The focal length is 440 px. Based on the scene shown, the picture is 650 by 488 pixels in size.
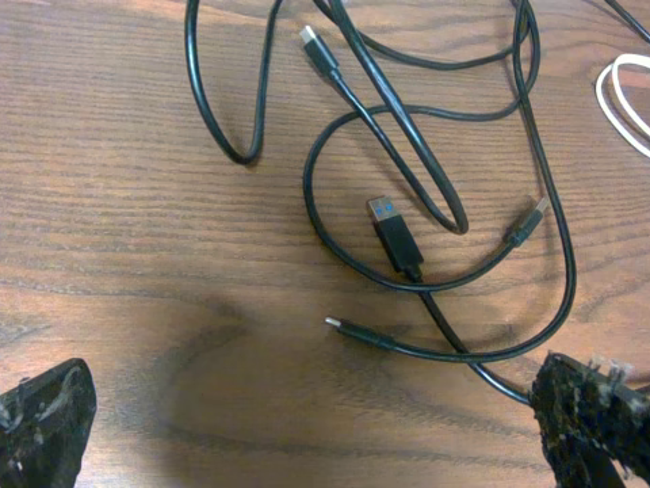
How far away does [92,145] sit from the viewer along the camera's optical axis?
20.9cm

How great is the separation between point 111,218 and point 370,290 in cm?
12.6

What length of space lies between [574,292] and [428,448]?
0.402 feet

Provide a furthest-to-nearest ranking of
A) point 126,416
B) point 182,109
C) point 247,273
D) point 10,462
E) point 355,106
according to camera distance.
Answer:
point 355,106 > point 182,109 > point 247,273 > point 126,416 > point 10,462

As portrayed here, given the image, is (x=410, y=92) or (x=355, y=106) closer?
(x=355, y=106)

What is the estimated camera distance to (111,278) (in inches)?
7.32

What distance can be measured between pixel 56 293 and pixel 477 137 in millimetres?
244

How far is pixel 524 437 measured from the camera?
20.5cm

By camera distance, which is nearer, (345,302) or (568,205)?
(345,302)

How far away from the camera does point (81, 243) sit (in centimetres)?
18.9

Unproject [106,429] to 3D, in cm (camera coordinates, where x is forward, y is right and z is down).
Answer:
(16.3, -8.4, 7.1)

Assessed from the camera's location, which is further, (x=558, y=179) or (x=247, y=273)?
(x=558, y=179)

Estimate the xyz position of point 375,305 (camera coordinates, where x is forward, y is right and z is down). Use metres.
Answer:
(0.212, 0.024, 0.029)

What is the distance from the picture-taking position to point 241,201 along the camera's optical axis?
21.7 centimetres

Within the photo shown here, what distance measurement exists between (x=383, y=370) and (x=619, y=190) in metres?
0.205

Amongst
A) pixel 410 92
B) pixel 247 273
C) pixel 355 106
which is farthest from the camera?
pixel 410 92

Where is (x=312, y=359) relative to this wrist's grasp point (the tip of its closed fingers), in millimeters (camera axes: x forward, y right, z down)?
(99, -2, 17)

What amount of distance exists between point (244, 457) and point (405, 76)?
235 mm

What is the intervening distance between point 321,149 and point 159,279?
0.110m

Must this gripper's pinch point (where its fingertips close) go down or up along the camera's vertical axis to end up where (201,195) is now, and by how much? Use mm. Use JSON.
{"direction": "up", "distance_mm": 58}

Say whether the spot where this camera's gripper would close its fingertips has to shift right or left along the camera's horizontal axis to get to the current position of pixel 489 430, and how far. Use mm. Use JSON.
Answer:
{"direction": "right", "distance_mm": 79}

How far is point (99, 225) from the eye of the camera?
19.4 cm

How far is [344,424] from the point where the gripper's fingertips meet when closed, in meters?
0.102

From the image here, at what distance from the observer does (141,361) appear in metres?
0.176

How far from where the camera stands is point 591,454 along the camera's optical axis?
8.5cm

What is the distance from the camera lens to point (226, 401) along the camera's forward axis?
178 mm

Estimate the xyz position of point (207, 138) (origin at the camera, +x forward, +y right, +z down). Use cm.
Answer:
(22.6, -6.1, -5.5)
